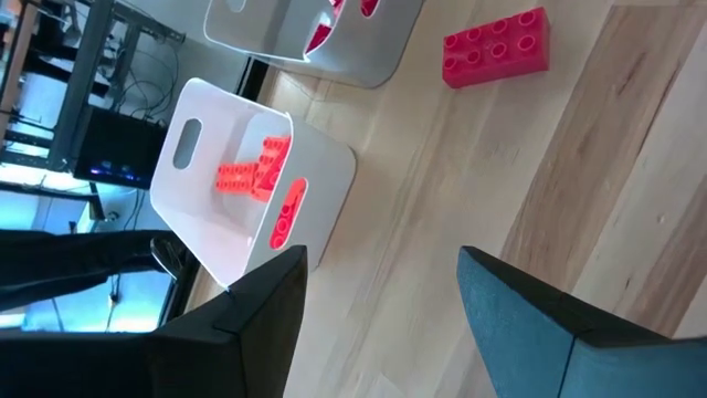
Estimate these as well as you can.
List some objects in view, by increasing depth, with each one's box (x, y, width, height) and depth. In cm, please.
- red toy brick: [443, 8, 107, 80]; 21.5 cm
- white plastic bin: [204, 0, 219, 87]; 26.0 cm
- red toy brick: [305, 24, 26, 29]; 31.7 cm
- red toy brick: [215, 163, 43, 30]; 37.3 cm
- white plastic bin: [151, 78, 205, 208]; 38.4 cm

